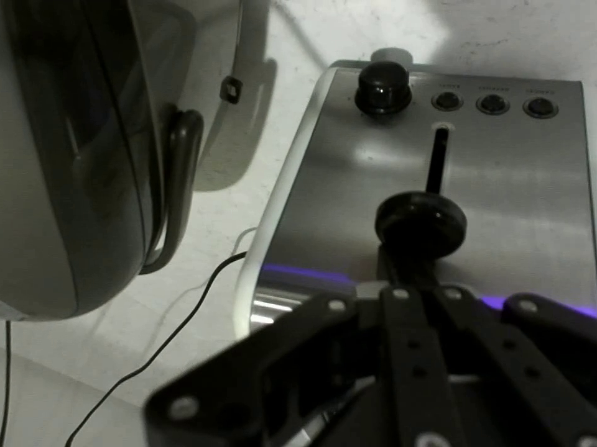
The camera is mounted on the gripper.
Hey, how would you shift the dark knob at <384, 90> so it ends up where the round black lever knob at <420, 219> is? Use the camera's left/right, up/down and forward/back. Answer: Right 0.2 cm, down 6.6 cm, back 6.8 cm
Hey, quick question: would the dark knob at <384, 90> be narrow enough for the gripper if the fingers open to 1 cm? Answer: No
